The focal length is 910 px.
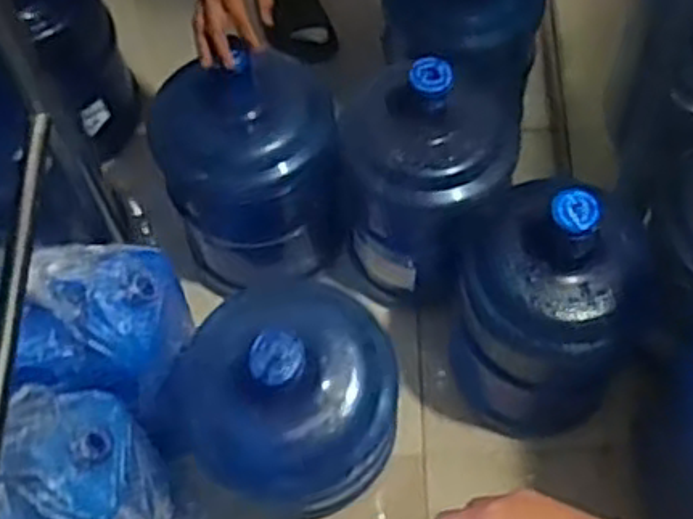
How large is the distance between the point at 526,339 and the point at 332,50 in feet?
3.034

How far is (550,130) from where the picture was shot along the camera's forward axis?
67.07 inches

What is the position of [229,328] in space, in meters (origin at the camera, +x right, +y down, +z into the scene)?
(-0.140, 0.082, 1.141)

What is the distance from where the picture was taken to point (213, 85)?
1.252m

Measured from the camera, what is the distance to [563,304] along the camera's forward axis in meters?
1.117

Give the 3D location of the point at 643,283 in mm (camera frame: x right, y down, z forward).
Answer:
(439, 35, 1318)

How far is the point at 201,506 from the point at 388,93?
0.642 metres

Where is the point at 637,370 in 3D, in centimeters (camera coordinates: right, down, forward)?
(45.8, 17.3, 141.9)

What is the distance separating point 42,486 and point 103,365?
175 millimetres

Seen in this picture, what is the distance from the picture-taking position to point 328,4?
1868 mm

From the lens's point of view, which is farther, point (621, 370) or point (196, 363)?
point (621, 370)

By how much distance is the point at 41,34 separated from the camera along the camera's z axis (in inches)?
56.47

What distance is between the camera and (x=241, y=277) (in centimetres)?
153.3

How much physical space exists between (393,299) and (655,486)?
1.644ft

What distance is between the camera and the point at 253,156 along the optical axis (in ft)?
4.285

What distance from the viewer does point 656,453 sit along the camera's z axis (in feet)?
4.565

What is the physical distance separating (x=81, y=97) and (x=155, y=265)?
0.504 meters

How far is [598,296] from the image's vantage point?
1.118 meters

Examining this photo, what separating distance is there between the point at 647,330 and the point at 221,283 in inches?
27.72
